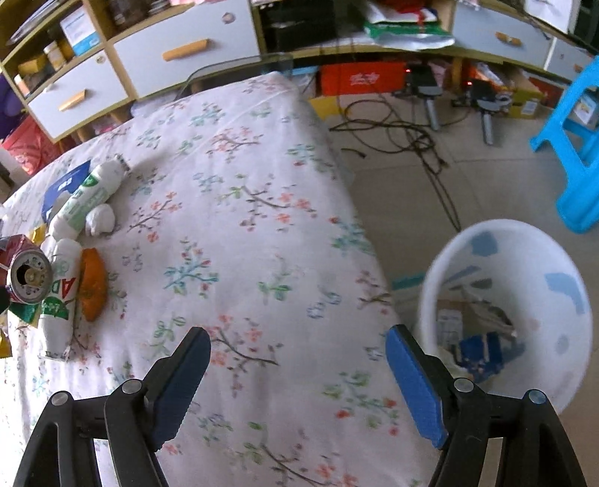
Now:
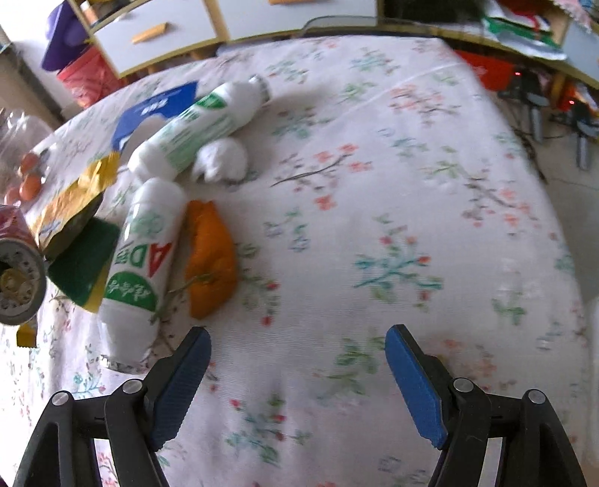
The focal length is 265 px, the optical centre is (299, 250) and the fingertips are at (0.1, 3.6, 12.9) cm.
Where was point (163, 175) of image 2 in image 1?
[67, 236]
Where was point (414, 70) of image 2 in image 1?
[236, 113]
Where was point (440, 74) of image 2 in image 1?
[257, 109]
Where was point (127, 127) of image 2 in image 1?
[49, 202]
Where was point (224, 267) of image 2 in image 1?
[97, 287]
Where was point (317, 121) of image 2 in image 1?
[157, 179]
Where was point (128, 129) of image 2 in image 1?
[50, 203]
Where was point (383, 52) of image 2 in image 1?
[217, 103]
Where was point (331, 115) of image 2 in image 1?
[166, 172]
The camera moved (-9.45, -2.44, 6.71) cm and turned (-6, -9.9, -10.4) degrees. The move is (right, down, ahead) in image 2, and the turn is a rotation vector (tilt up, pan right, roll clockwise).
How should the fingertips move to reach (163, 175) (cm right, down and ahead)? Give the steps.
In image 1: (67, 236)
Lens distortion: too large to triangulate
Depth by eye: about 14.8 cm
Right of the camera: about -8.7 cm
Down from the camera: about -4.8 cm
From the fingertips = (right, down, depth) - fingertips = (-8.7, -4.8, 14.8) - (0.1, 3.6, 12.9) = (-8.8, -8.4, 1.9) cm
Would closing now pinch that exact spot? no
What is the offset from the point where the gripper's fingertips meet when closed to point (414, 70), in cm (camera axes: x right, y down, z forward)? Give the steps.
In image 1: (236, 113)
Lens distortion: too large to triangulate
Depth by eye: about 18.0 cm
Right of the camera: about 10.4 cm
Down from the camera: about -16.2 cm
From the fingertips = (right, down, depth) - fingertips = (10.4, -16.2, 18.0) - (0.1, 3.6, 12.9) = (10.3, -19.8, 5.1) cm
Would closing now pinch that exact spot? no
